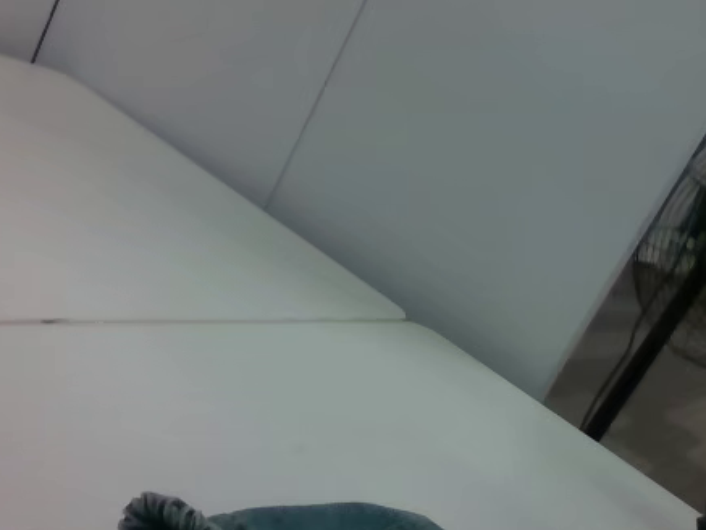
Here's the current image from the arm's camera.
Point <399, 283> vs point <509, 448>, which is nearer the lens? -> That would be point <509, 448>.
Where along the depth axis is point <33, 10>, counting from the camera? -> Its depth is about 1228 mm.
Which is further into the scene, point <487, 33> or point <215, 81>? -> Point <215, 81> lies farther out.
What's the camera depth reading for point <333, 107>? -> Point <333, 107> sits about 1093 mm away.
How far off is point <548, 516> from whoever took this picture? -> I'd say 675 mm.
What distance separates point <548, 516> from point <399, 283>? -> About 403 mm apart.
